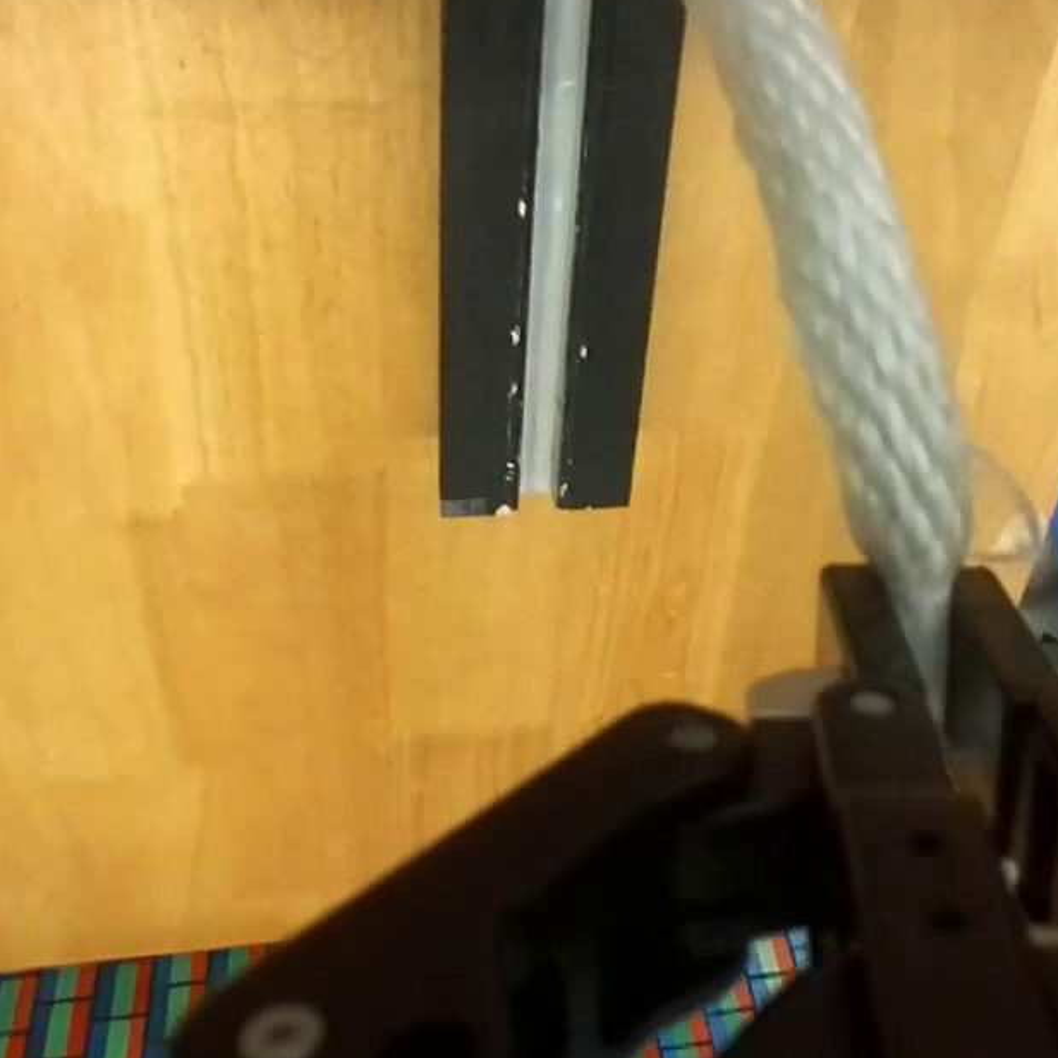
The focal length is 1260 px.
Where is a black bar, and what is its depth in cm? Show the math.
Location: (474, 253)
Opposite edges: (441, 202), (528, 206)
Apparent size = √((528 − 441)² + (206 − 202)²) = 87 px
Actual size ≈ 2.6 cm
Depth = focal length × actual size / apparent size = 1260 × 2.6 / 87 = 37.7 cm
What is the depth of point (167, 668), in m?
0.53
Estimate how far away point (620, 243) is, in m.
0.40
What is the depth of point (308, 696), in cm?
55.4
